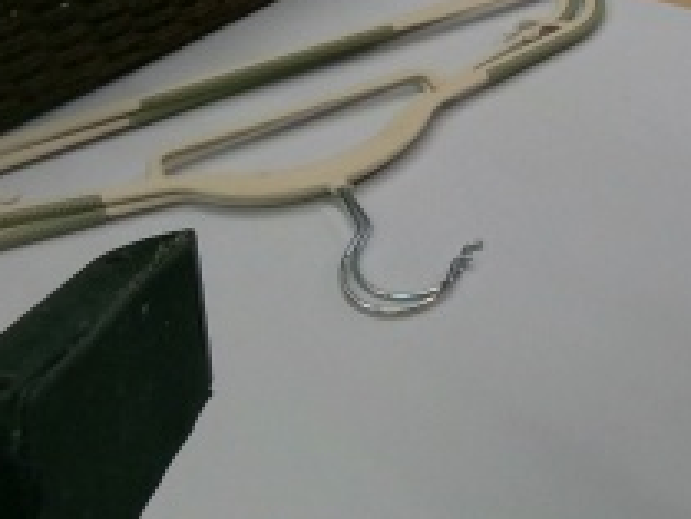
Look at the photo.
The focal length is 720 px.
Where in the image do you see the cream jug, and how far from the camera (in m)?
I don't see any cream jug in this image.
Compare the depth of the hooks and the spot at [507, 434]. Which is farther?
As for the hooks and the spot at [507, 434], the farther away is the hooks.
